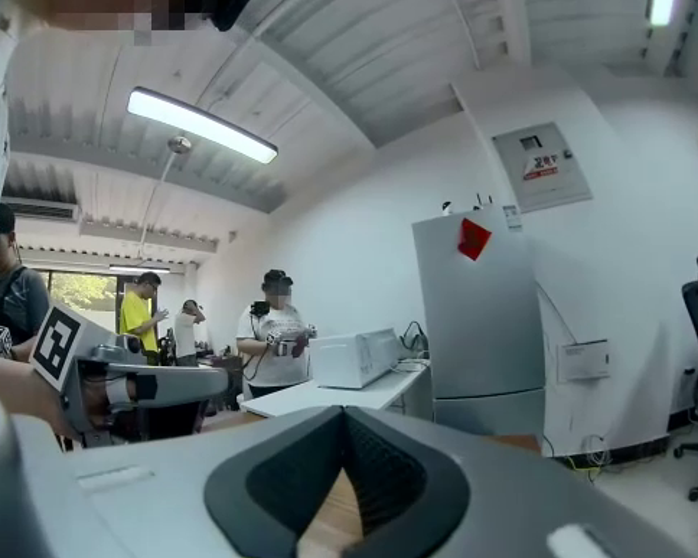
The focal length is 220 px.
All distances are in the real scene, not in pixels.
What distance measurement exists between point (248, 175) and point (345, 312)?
1997 millimetres

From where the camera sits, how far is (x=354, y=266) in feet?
6.658

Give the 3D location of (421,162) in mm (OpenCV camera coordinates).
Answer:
(628, -1020, 1746)

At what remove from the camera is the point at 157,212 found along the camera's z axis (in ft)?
8.334

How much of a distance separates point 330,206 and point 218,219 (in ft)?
6.803

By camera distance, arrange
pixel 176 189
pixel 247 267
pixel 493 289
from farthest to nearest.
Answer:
pixel 247 267
pixel 176 189
pixel 493 289

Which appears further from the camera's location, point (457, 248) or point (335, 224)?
point (335, 224)

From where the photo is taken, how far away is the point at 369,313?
73.91 inches

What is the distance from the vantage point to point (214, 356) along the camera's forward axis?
3.161 meters

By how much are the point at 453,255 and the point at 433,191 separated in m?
0.964

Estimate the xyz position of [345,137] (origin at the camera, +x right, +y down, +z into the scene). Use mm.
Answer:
(-34, -1460, 2063)

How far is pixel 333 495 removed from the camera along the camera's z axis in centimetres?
30.6

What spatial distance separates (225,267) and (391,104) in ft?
11.446

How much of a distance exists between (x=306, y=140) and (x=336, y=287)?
5.052ft

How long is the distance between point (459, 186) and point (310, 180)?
1.720m

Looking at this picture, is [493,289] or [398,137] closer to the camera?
[493,289]

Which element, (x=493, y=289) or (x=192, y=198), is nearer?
(x=493, y=289)

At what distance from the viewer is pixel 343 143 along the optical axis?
2.143 meters

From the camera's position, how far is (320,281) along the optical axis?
2.240 m

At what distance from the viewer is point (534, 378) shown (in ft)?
2.358

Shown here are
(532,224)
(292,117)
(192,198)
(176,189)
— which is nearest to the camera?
(532,224)

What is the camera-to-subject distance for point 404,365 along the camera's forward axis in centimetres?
126.5

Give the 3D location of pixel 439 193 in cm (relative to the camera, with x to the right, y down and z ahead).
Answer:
(71.5, -68.6, 163.0)
